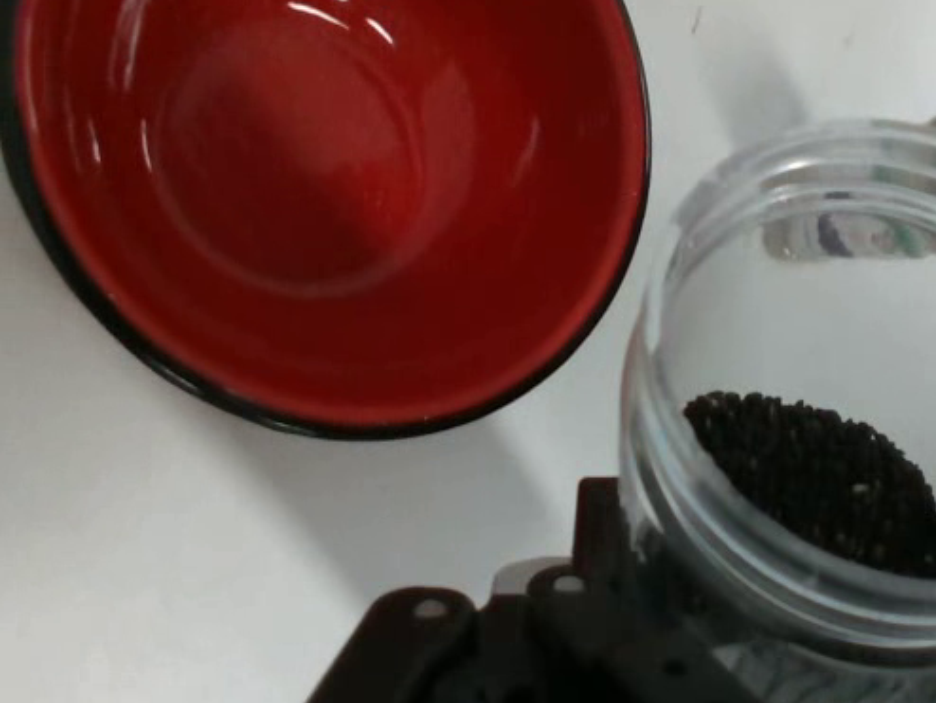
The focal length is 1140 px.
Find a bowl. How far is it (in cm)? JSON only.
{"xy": [323, 156], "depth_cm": 31.7}
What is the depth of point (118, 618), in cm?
29.8
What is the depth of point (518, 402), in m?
0.357
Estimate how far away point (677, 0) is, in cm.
38.9
